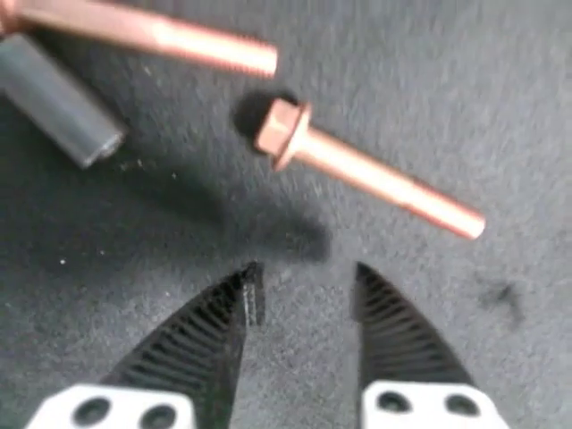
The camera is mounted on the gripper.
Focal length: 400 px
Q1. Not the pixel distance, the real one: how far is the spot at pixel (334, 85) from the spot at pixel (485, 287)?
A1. The real-world distance between the spot at pixel (334, 85) and the spot at pixel (485, 287) is approximately 0.094 meters.

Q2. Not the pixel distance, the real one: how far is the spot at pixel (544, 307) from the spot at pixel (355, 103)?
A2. The real-world distance between the spot at pixel (544, 307) and the spot at pixel (355, 103) is approximately 0.109 meters.

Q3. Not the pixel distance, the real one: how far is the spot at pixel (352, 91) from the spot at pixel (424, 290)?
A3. The real-world distance between the spot at pixel (352, 91) and the spot at pixel (424, 290) is approximately 0.079 meters.

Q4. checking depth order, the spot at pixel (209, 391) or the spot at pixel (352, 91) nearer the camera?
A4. Comparing how far the spot at pixel (209, 391) and the spot at pixel (352, 91) are from the camera, the nearer is the spot at pixel (209, 391).

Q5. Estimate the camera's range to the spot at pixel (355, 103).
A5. The z-distance from the camera to the spot at pixel (355, 103) is 0.126 meters.

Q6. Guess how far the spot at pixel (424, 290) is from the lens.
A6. The distance between the camera and the spot at pixel (424, 290) comes out to 0.152 meters.

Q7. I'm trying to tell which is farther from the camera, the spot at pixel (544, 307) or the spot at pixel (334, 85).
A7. Comparing the spot at pixel (544, 307) with the spot at pixel (334, 85), the object at greater depth is the spot at pixel (544, 307).

